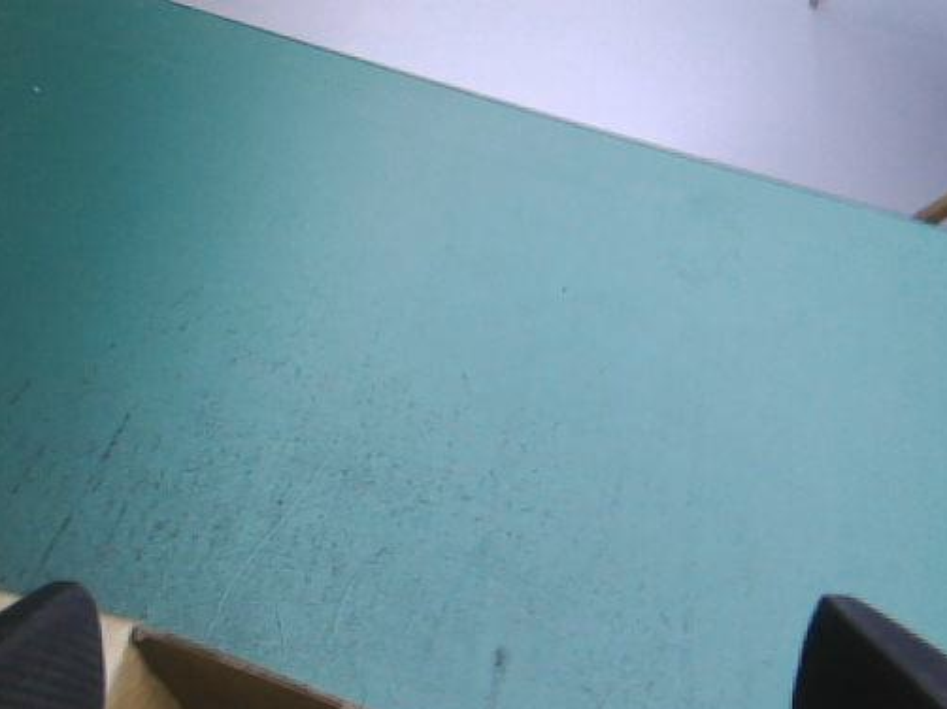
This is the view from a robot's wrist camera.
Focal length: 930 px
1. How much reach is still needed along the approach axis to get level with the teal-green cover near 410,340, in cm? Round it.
Ignoring sideways offset, the teal-green cover near 410,340 is ahead of the fingertips along the tool axis by 36 centimetres.
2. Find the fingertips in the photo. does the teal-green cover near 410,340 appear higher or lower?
In the photo, the teal-green cover near 410,340 appears higher than the fingertips.
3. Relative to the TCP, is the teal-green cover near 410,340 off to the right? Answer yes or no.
No.
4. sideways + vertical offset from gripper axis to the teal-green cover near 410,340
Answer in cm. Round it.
To line the gripper up with the teal-green cover near 410,340 in its own frame, it should move 2 centimetres left and 6 centimetres down.
